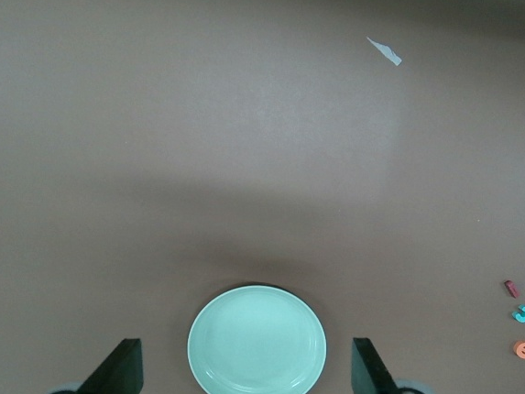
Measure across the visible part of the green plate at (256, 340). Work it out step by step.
Real span: about 19.7 cm
Edge pixels: (188, 348), (325, 348)
Span in pixels = 325 - 188 = 137 px
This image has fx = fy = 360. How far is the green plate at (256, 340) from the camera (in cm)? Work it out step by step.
Distance = focal length * real span / span in pixels = 360 * 19.7 / 137 = 51.8 cm
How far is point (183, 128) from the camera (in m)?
0.474
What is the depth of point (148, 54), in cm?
45.7
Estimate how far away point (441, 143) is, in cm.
48.3
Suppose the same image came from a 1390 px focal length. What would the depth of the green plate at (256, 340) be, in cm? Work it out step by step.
Distance = focal length * real span / span in pixels = 1390 * 19.7 / 137 = 199.9 cm
